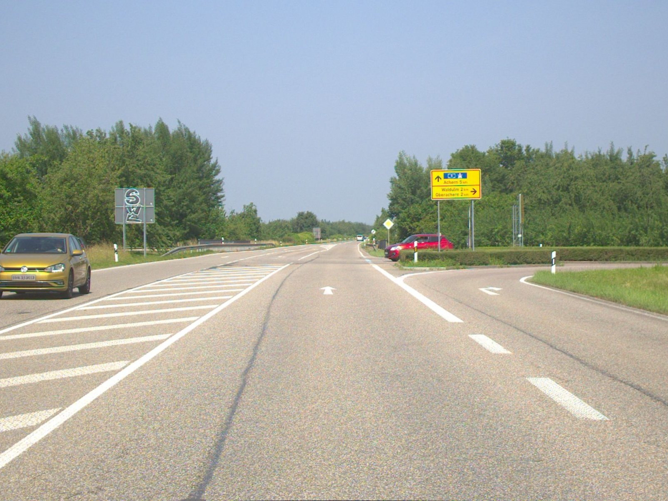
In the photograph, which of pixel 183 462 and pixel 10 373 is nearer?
pixel 183 462

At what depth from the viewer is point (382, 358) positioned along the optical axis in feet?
54.5

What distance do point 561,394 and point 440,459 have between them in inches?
151

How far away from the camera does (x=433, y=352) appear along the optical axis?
57.6 feet

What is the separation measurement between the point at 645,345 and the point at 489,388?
19.5 feet

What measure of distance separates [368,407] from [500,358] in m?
4.96

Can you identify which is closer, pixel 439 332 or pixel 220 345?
pixel 220 345

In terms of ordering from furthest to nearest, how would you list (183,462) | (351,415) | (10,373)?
1. (10,373)
2. (351,415)
3. (183,462)

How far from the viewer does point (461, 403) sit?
1245 cm

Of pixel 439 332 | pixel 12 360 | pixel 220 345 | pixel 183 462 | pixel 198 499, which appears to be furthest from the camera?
pixel 439 332

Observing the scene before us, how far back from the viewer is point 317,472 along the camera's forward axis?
887 cm

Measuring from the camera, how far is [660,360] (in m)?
16.6

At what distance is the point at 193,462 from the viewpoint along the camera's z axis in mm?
9231

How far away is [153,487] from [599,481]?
106 inches

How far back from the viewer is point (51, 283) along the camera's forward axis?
31901mm

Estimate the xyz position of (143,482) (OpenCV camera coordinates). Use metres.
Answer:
(-1.14, 1.37, 8.54)

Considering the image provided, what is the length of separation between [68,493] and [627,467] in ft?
11.6

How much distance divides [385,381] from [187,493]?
611 cm

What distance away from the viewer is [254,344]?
18508 mm

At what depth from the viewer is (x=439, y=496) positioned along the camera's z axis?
821 cm

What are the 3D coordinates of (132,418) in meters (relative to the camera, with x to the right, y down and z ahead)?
(-1.60, 1.32, 11.35)

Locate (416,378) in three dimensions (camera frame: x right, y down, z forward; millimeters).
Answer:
(833, 1282, 14437)

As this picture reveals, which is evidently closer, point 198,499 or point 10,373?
point 198,499
